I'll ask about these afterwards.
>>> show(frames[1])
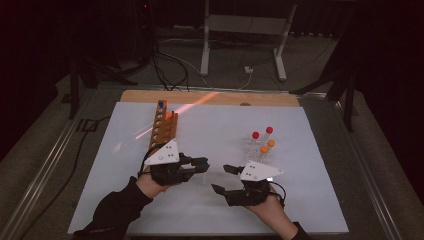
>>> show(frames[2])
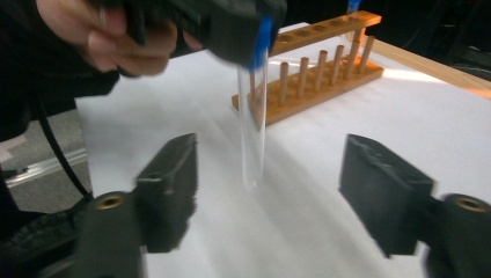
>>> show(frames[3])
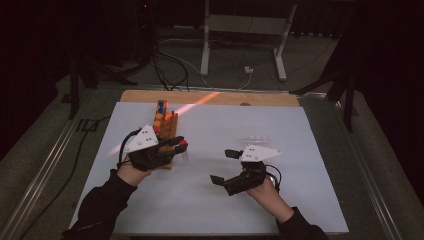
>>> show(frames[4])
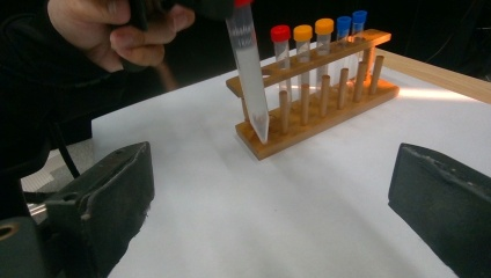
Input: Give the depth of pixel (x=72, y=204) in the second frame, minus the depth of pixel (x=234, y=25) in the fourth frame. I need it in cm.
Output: 87.3 cm
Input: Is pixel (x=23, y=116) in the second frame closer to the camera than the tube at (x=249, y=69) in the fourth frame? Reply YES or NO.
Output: NO
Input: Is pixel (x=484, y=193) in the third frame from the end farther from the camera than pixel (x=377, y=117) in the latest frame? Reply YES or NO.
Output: NO
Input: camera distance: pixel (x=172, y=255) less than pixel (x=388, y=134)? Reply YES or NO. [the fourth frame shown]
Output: YES
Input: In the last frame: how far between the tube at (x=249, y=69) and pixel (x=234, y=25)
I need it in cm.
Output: around 3.0 cm
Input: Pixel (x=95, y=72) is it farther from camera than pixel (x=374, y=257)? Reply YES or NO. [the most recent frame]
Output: YES
